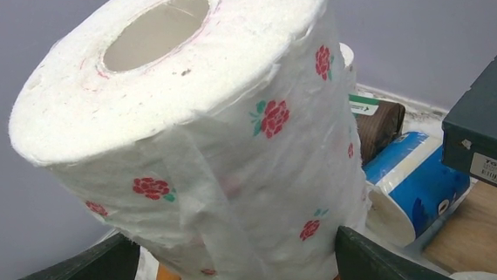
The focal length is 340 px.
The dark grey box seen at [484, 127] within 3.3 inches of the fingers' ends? No
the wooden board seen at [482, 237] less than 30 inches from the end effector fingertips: Yes
